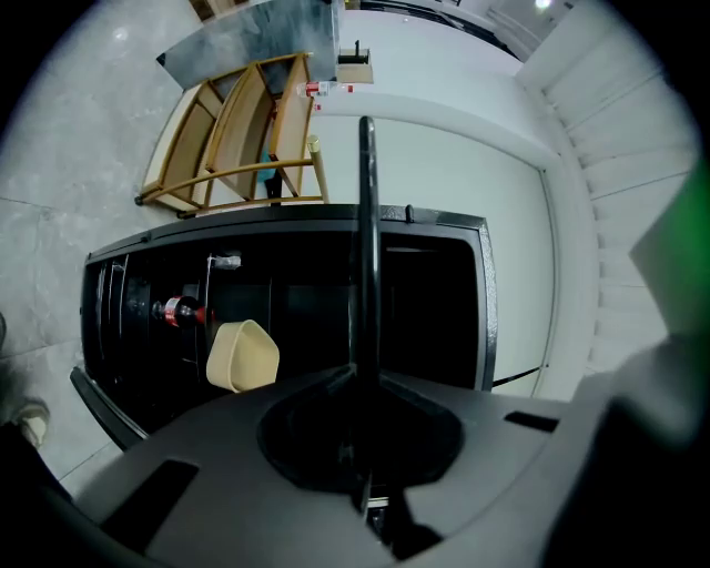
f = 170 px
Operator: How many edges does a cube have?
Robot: A cube has 12 edges.
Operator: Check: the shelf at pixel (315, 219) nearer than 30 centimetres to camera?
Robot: yes
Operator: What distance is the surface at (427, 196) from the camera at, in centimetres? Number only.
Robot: 84.9
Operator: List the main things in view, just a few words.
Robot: black cabinet, cream container, bottles, wooden rack, tiled floor, shoe, gripper
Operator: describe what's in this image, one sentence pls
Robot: A fisheye wrist-camera view looks over a black open cabinet holding a dark bottle and a cream container, with a wooden tiered rack and a pale floor around it.
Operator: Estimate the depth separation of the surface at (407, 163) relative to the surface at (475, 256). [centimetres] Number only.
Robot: 65.0
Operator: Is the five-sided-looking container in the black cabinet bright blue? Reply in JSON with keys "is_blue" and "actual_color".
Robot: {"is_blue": false, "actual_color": "cream"}
